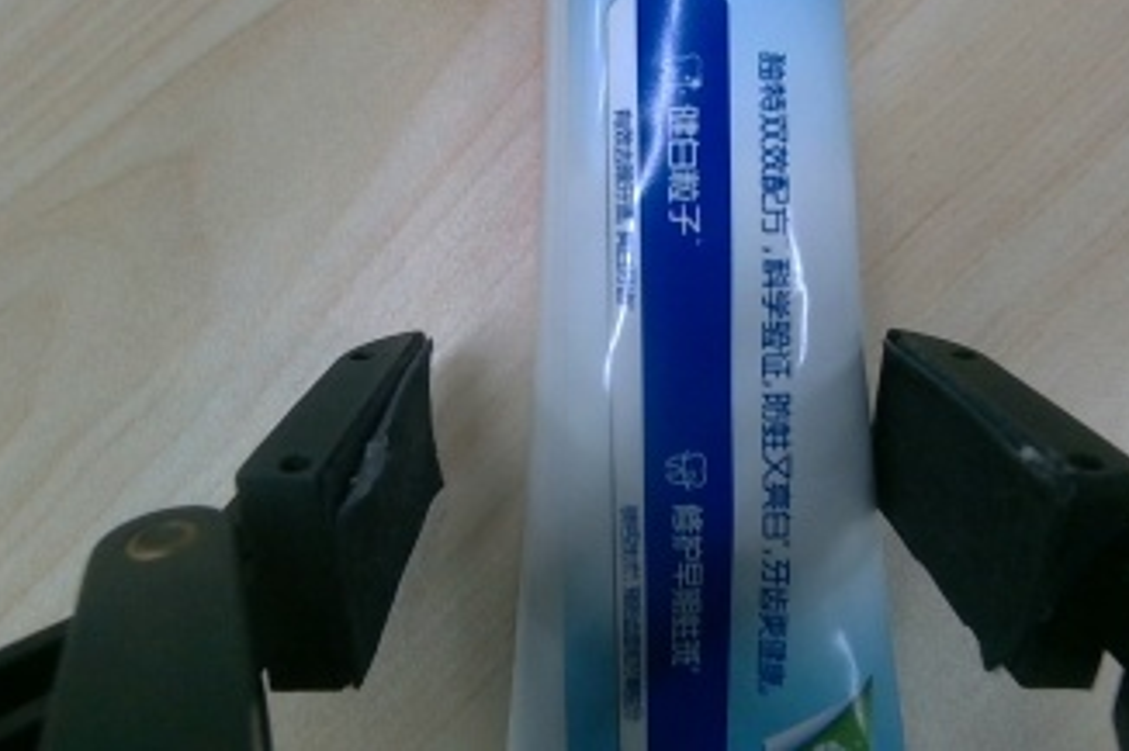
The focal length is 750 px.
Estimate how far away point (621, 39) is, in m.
0.092
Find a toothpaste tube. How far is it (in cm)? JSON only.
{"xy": [701, 614], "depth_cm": 9.7}
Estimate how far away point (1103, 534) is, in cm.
6.4
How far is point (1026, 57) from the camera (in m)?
0.122
